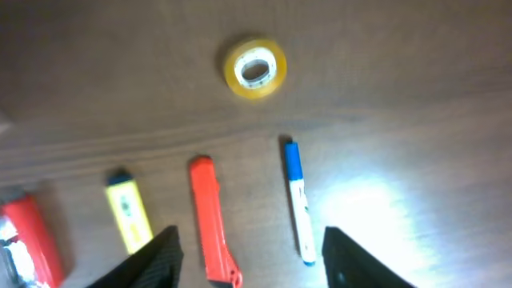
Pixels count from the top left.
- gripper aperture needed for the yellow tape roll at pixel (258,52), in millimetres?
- The yellow tape roll at pixel (258,52): about 59 millimetres.
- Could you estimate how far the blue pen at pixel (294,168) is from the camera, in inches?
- It's 10.4 inches away.
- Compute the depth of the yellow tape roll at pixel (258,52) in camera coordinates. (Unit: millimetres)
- The depth is 235 millimetres.
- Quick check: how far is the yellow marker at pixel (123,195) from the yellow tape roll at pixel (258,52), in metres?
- approx 0.188 metres
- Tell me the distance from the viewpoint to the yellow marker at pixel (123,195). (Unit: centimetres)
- About 25.2 centimetres from the camera.
